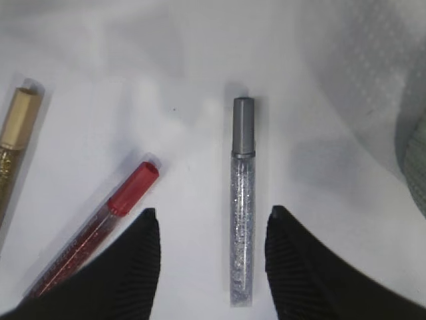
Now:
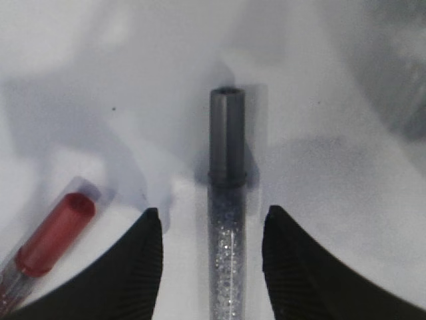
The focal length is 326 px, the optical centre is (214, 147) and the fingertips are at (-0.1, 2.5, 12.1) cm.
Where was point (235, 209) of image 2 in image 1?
[249, 173]
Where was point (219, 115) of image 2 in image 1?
[239, 112]
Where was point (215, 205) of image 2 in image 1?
[235, 169]
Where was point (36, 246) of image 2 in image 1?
[121, 194]
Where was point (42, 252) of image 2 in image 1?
[125, 198]
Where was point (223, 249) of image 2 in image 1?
[240, 198]
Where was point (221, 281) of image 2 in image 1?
[238, 224]
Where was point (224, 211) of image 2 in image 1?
[241, 173]
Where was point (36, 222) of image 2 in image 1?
[124, 178]
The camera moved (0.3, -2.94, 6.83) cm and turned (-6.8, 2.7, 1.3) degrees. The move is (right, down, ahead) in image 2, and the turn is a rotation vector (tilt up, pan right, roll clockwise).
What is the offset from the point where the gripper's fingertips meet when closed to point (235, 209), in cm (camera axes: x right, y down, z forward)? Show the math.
Same point in image 1: (249, 173)
Lens distortion: small
With the camera's turn undone = (249, 173) rotated by (6.8, -2.7, -1.3) degrees = (234, 134)
Parallax in y = 134 − 209 = -75 px
Pixels from centre = 134 − 147 = -13 px
Depth = (focal length × move down − pixels from centre × move ahead) ÷ parallax = (326 × (-2.94) − (-13) × 6.83) ÷ (-75) = (-958.44 − (-88.79)) ÷ (-75) = -869.65 ÷ (-75) = 11.6 cm
Right of the camera = (x − centre x) × depth ÷ focal length = (235 − 214) × 11.6 ÷ 326 = 0.7 cm
Down from the camera = (y − centre y) × depth ÷ focal length = (209 − 147) × 11.6 ÷ 326 = 2.2 cm
Offset = (right, down, depth) − fingertips = (0.7, 2.2, 11.6) − (-0.1, 2.5, 12.1) = (0.8, -0.3, -0.5) cm
If I closed now, would that point be between the fingertips? yes
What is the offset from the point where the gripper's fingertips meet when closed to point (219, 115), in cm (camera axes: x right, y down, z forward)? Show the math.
Same point in image 1: (239, 112)
Lens distortion: small
With the camera's turn undone = (239, 112) rotated by (6.8, -2.7, -1.3) degrees = (223, 72)
Parallax in y = 72 − 115 = -43 px
Pixels from centre = 72 − 147 = -75 px
Depth = (focal length × move down − pixels from centre × move ahead) ÷ parallax = (326 × (-2.94) − (-75) × 6.83) ÷ (-43) = (-958.44 − (-512.25)) ÷ (-43) = -446.19 ÷ (-43) = 10.4 cm
Right of the camera = (x − centre x) × depth ÷ focal length = (219 − 214) × 10.4 ÷ 326 = 0.2 cm
Down from the camera = (y − centre y) × depth ÷ focal length = (115 − 147) × 10.4 ÷ 326 = -1.0 cm
Offset = (right, down, depth) − fingertips = (0.2, -1.0, 10.4) − (-0.1, 2.5, 12.1) = (0.3, -3.5, -1.7) cm
If I closed now, would that point be between the fingertips? no
